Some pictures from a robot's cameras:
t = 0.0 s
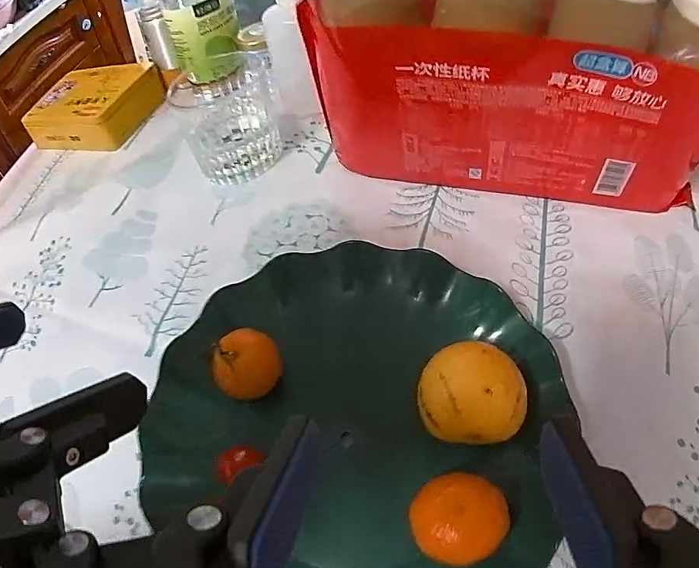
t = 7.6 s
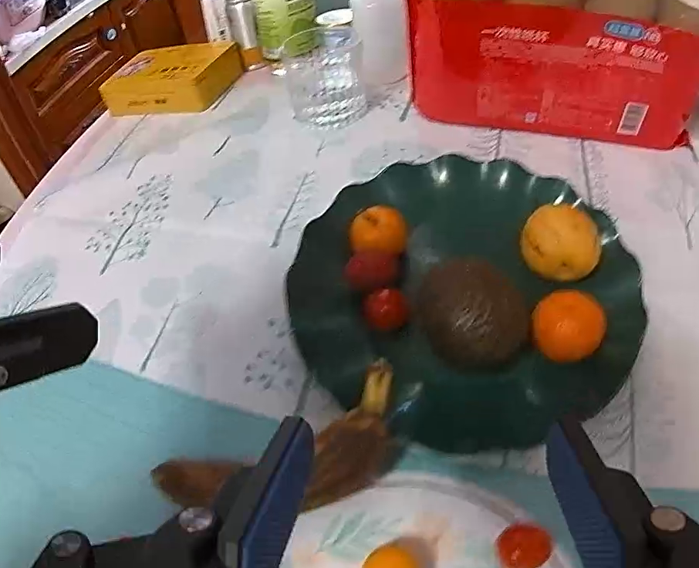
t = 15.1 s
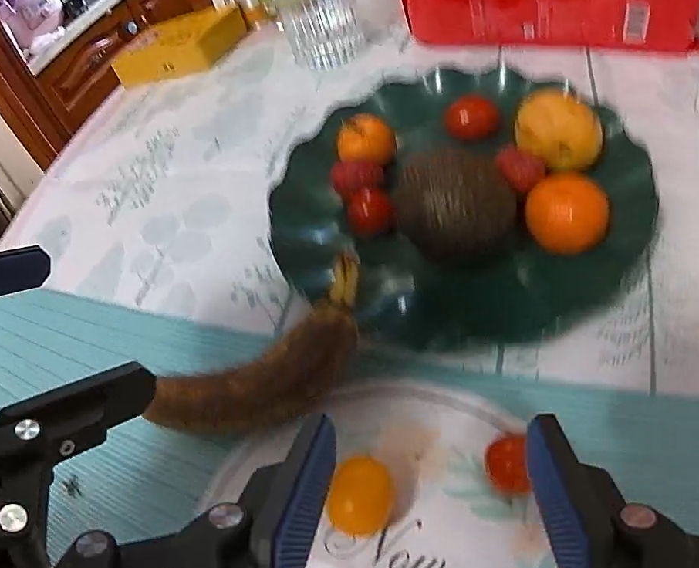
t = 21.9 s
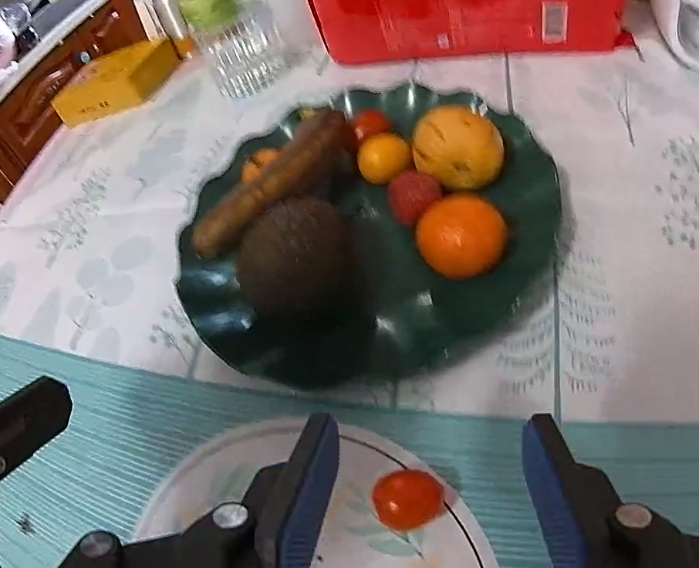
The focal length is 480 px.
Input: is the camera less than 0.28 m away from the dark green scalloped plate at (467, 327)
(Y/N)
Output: Y
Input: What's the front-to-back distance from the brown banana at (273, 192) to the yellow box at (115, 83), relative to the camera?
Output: about 0.243 m
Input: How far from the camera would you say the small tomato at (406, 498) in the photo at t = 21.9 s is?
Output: about 0.180 m
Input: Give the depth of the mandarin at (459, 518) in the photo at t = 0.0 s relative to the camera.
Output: about 0.188 m
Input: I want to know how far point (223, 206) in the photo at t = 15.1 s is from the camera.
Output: about 0.358 m
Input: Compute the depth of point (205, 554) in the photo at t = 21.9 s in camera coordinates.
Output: about 0.069 m
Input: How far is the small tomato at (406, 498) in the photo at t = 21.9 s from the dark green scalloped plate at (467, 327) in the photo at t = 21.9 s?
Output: about 0.086 m
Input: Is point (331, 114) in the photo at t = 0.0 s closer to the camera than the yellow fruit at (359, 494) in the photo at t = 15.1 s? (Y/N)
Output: N
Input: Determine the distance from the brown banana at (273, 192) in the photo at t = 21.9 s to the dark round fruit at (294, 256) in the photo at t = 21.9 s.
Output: about 0.053 m
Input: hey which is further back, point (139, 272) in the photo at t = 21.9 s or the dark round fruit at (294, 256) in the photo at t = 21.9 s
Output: point (139, 272) in the photo at t = 21.9 s
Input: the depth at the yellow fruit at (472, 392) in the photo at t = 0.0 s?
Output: about 0.207 m
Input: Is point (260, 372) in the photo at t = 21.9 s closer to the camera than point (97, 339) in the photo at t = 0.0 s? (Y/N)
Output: Y
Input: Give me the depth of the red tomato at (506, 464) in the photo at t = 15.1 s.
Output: about 0.179 m
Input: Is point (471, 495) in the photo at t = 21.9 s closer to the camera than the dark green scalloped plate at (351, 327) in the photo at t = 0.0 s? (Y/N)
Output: Y
